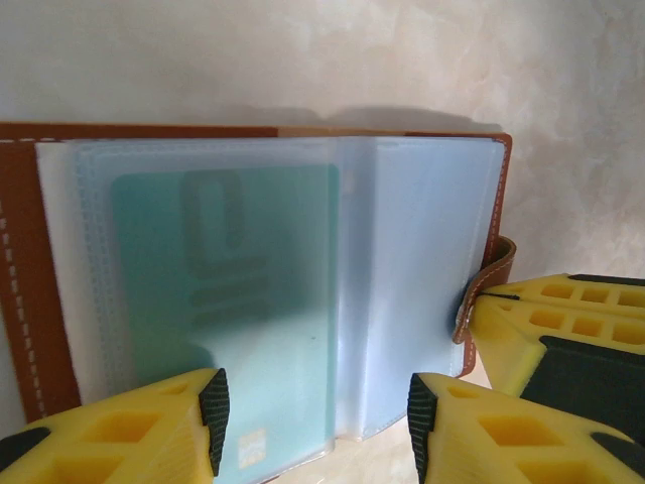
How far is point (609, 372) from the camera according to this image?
0.112 metres

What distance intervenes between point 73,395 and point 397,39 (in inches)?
4.82

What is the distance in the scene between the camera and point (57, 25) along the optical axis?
0.234 feet

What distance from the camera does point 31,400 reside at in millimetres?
80

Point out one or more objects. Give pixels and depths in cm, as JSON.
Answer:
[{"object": "teal credit card", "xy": [252, 303], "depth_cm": 9.5}]

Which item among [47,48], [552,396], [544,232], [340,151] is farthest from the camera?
[544,232]

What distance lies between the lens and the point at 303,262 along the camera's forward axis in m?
0.101

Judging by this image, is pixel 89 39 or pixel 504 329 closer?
pixel 89 39

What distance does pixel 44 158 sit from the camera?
0.231ft

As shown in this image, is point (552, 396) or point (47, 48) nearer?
point (47, 48)

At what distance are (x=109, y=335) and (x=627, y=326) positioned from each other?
0.148 meters

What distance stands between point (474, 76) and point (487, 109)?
1.5 centimetres

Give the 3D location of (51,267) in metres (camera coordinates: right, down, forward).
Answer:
(-0.050, 0.004, 0.075)

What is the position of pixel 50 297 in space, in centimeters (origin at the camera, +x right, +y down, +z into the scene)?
(-5.1, 1.0, 7.6)

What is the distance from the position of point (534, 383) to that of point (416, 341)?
4.0cm

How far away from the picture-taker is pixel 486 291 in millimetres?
155

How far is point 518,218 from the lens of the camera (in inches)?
6.96

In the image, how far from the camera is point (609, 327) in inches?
4.95
